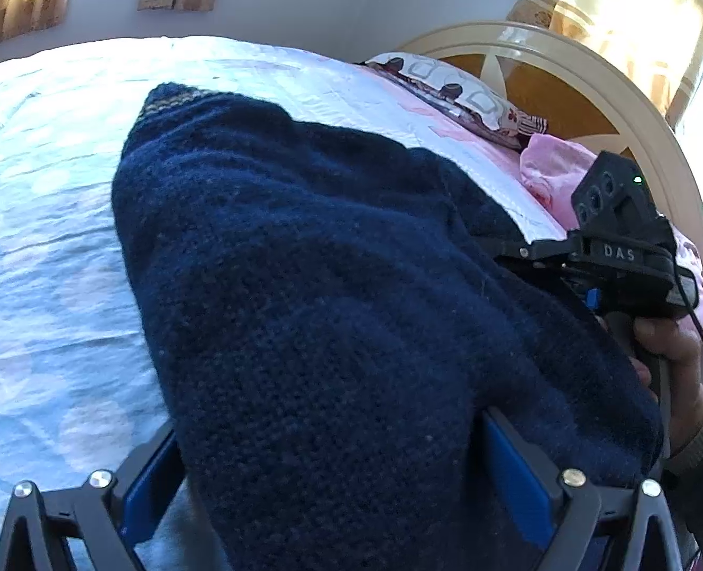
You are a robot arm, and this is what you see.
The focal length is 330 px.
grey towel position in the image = Not in the image
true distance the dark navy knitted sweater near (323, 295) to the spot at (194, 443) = 5 centimetres
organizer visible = 0
